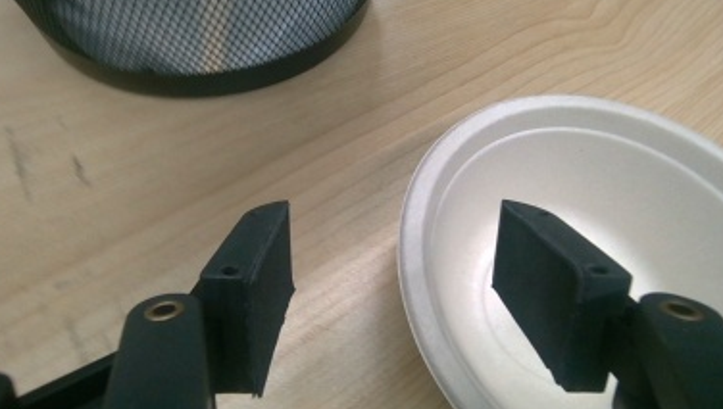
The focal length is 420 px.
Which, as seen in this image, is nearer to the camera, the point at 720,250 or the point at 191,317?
the point at 191,317

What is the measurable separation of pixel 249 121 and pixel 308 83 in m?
0.038

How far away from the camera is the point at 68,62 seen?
8.00 inches

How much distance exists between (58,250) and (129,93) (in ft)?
0.271

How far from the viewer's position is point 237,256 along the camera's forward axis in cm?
7.7

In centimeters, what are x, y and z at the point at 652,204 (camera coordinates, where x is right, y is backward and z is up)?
(11.2, -16.1, 0.0)

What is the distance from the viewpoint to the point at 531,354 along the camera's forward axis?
0.151m

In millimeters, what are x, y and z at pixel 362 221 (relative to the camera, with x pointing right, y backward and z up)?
(0, -174, -7)

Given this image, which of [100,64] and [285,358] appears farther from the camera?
[100,64]

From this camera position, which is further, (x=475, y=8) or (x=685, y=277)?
(x=475, y=8)

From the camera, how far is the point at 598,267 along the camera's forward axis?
0.245 feet

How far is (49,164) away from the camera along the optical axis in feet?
0.571

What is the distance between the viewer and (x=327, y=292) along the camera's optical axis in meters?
0.157

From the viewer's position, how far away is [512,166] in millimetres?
161

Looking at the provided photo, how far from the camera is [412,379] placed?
0.144m

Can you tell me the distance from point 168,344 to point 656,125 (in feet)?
0.553

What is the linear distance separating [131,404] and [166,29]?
16.5 centimetres
